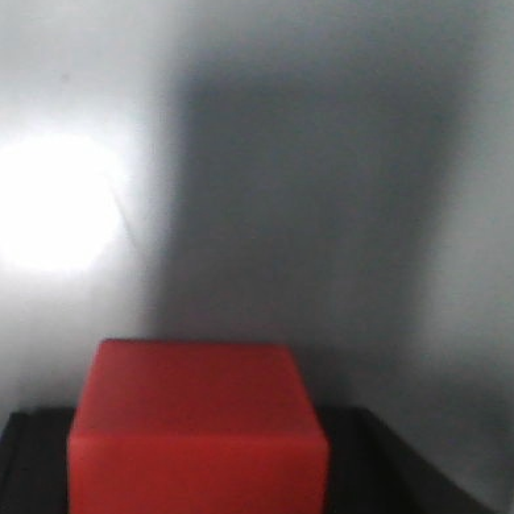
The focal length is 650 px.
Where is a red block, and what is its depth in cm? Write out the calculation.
Location: (198, 447)
Endpoints: (70, 479), (324, 479)
Span in pixels = 324 - 70 = 254 px
Actual span ≈ 3.3 cm
Depth = focal length × actual span / span in pixels = 650 × 3.3 / 254 = 8.4 cm
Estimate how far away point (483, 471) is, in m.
0.123
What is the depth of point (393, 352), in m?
0.117
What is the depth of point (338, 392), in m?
0.119
